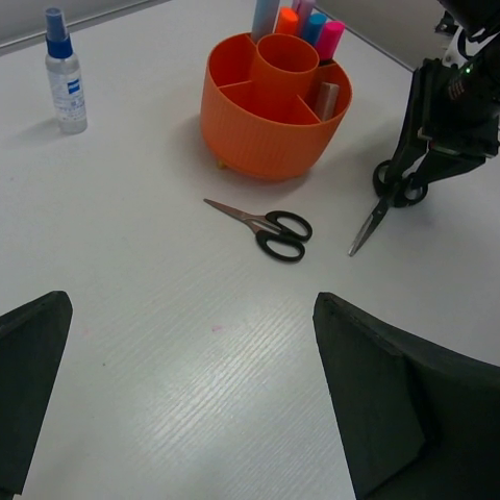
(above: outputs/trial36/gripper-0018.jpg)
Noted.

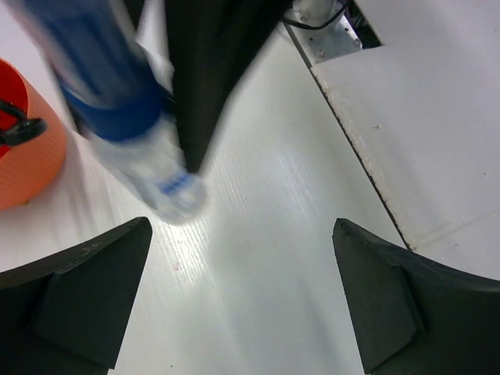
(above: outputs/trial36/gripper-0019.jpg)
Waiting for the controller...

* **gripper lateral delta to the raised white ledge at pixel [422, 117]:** right: 9.7 inches
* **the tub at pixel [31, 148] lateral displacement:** left: 8.2 inches
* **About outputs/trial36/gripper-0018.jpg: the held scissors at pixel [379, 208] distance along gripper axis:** 9.6 inches
